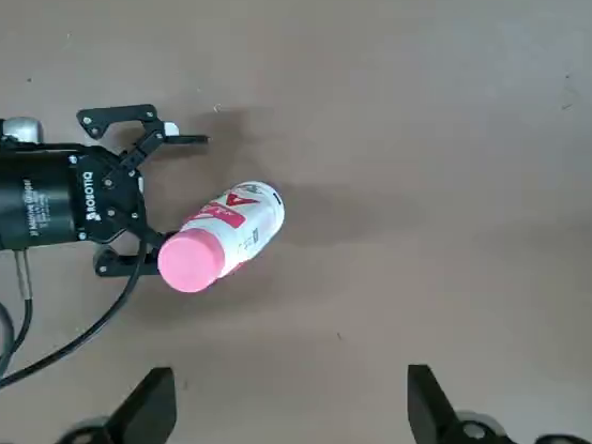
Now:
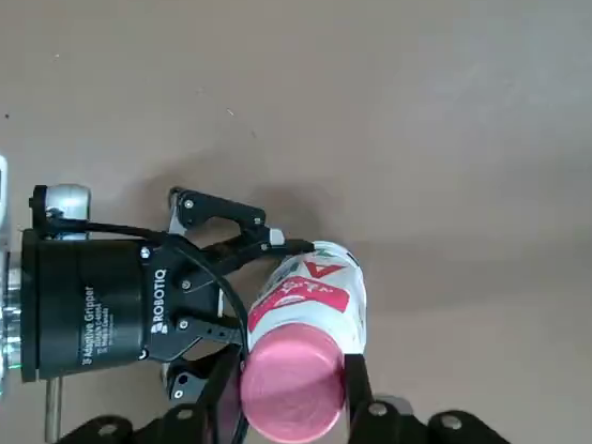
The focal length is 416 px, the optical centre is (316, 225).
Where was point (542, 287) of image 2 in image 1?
[424, 237]
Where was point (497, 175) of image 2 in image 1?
[396, 150]
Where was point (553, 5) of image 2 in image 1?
[450, 20]
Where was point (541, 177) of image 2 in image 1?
[429, 153]
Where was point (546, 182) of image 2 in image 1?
[433, 158]
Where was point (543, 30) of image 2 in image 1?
[440, 39]
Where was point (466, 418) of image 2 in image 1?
on the gripper
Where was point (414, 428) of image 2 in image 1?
on the gripper
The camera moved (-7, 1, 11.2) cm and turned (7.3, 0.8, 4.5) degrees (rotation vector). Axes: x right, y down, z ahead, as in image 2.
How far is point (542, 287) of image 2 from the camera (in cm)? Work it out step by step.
Match in image 1: (424, 237)
Lens distortion: small
With the camera's turn undone = (424, 237) rotated by (-7.3, -0.8, -4.5) degrees = (422, 282)
Shift in x = 422 - 542 = -120 px
Pixels from centre = 422 - 316 = 106 px
Depth = (focal length * move right - pixels from centre * move ahead) / shift = (416 * (-7) - 106 * 11.2) / (-120) = (-2912 - 1187.2) / (-120) = -4099.2 / (-120) = 34.2 cm
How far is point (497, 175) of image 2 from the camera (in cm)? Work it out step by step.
Match in image 1: (396, 150)
Lens distortion: small
With the camera's turn undone = (396, 150) rotated by (-7.3, -0.8, -4.5) degrees = (385, 198)
Shift in x = 385 - 497 = -112 px
Pixels from centre = 385 - 316 = 69 px
Depth = (focal length * move right - pixels from centre * move ahead) / shift = (416 * (-7) - 69 * 11.2) / (-112) = (-2912 - 772.8) / (-112) = -3684.8 / (-112) = 32.9 cm
